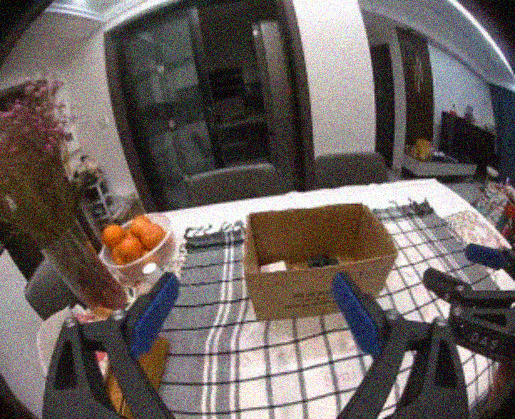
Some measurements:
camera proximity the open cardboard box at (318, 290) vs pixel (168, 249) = open cardboard box at (318, 290)
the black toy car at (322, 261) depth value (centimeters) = 38
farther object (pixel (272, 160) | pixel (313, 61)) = pixel (272, 160)
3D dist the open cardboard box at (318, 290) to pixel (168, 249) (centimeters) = 41
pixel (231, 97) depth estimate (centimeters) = 194
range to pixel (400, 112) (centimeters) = 195
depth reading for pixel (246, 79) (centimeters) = 169
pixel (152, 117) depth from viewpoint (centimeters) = 134
